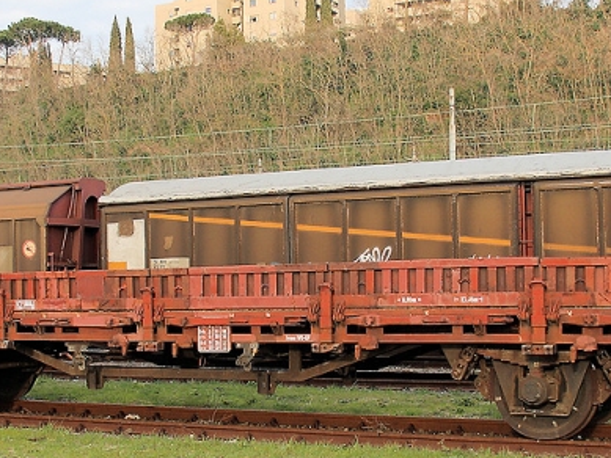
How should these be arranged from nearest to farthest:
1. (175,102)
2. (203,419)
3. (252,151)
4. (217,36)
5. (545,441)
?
(545,441) → (203,419) → (252,151) → (175,102) → (217,36)

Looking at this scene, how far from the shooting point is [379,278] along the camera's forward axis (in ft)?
34.2

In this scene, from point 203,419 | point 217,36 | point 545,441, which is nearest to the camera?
point 545,441

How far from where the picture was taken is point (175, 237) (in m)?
17.4

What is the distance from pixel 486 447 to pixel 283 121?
36.0 metres

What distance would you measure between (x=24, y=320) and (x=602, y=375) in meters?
7.50

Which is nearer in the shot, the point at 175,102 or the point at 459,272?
the point at 459,272

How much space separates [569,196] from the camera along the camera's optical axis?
49.3 ft

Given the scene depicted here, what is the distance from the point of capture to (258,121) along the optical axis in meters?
46.2

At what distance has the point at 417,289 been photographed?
402 inches

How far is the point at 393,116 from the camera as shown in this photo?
4155 cm

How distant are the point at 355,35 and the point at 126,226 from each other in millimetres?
34987

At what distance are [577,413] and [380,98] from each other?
113ft

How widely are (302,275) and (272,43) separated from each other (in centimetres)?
4538

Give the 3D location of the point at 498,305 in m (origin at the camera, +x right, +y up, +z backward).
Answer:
(2.11, -0.83, -9.76)

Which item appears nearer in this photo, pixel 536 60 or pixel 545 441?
pixel 545 441

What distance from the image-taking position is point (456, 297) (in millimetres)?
9973

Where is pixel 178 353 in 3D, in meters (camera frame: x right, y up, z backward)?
(-1.71, -1.68, -12.01)

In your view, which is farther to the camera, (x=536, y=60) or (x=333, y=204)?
(x=536, y=60)

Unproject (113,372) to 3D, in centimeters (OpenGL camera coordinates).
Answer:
(-266, -200, -1244)

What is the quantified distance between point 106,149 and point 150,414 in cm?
3558

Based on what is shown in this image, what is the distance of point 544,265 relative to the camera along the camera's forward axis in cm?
981

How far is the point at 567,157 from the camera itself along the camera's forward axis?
1548cm
